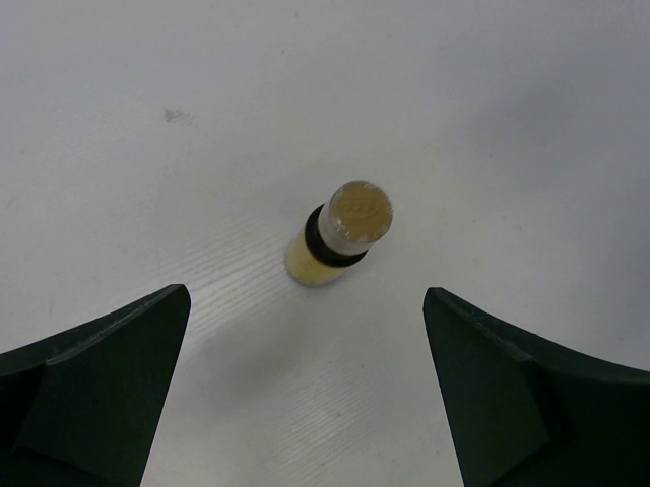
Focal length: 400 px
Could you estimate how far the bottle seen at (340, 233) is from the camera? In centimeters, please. ~16.5 centimeters
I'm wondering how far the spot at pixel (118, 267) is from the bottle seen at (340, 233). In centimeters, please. ~20.0 centimeters
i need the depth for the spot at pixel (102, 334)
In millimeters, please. ~96 millimeters
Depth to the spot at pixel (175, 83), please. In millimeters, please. ~318 millimeters
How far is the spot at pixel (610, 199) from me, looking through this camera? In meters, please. ~0.363 meters
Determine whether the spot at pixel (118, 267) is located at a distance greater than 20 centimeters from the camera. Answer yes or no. Yes
